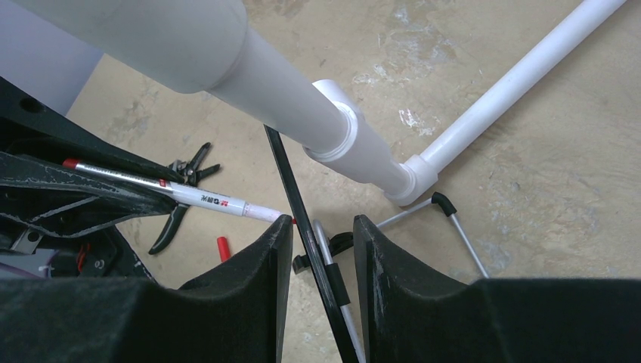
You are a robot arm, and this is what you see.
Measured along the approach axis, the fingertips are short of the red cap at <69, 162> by 4.4 centimetres.
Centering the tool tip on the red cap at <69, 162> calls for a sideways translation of 13.3 centimetres to the left.
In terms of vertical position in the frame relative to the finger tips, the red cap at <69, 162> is further up.
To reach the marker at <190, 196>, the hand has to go left.
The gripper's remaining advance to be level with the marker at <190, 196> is 3.9 centimetres.
